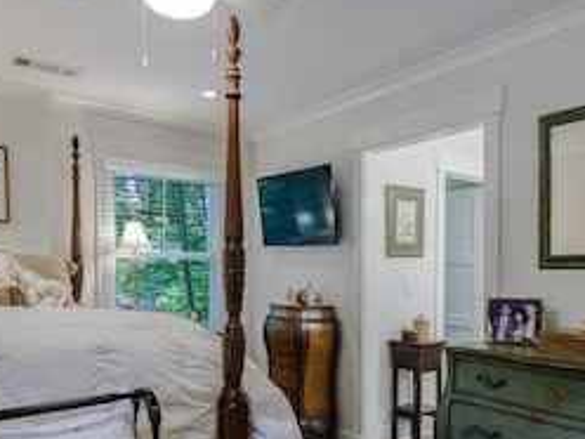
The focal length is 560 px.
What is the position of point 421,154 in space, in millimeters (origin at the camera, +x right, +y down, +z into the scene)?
(993, -457, 4350)

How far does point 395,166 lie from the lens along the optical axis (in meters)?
4.16

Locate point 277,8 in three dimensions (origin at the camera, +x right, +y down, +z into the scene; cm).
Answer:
(-5, -75, 215)

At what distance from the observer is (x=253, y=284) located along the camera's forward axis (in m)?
4.99

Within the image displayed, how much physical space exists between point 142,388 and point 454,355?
1.50 m

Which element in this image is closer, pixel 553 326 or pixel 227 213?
pixel 227 213

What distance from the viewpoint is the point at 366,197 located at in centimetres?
394

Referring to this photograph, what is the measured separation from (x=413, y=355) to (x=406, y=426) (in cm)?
73

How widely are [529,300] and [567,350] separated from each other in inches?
17.4

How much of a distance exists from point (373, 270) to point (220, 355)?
6.94 ft

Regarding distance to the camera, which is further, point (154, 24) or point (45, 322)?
point (154, 24)

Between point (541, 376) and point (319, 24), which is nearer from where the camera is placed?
point (541, 376)

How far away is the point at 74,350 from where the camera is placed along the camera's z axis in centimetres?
171

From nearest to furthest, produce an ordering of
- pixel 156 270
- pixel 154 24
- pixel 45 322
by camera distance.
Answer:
pixel 45 322
pixel 154 24
pixel 156 270

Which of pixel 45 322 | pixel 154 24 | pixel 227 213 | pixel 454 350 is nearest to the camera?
pixel 45 322

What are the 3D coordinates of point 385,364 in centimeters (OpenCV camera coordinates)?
(69, 110, 401)

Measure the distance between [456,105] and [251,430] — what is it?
2.22 m

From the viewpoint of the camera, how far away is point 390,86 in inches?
149

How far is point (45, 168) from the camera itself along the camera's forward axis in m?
4.13

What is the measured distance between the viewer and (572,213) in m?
2.71

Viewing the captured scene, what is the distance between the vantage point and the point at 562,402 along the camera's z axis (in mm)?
2123

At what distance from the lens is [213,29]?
3.09 meters

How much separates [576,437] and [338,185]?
97.4 inches
